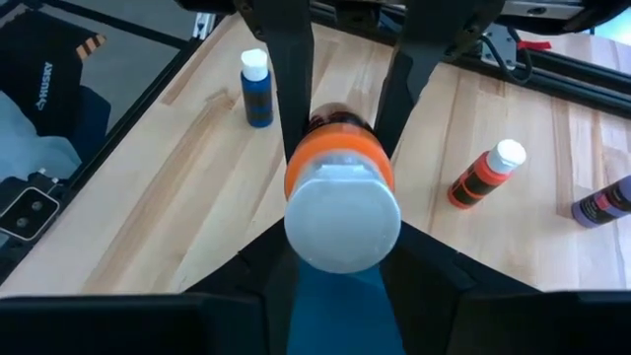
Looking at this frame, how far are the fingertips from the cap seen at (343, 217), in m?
0.037
